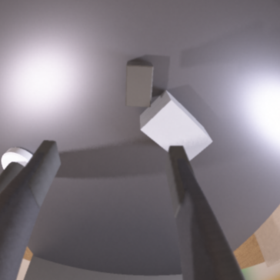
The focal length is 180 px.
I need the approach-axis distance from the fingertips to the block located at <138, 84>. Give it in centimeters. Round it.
12 centimeters
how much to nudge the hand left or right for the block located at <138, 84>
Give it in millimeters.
20 millimeters right
